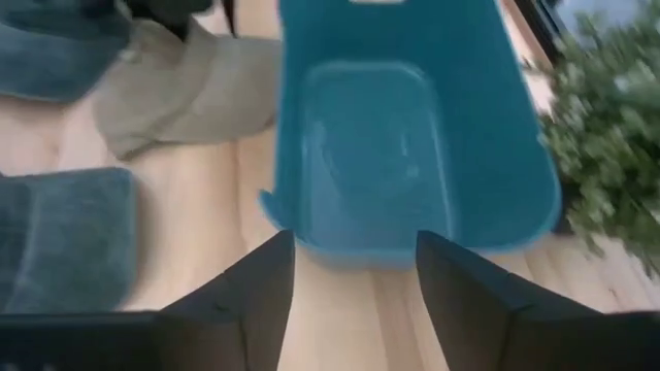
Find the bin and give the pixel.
(x=414, y=134)

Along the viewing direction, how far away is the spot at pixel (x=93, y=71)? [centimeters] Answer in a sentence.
It's 38.2cm away.

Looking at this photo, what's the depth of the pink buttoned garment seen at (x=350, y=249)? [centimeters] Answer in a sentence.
I can't answer that: there isn't a pink buttoned garment in the photo.

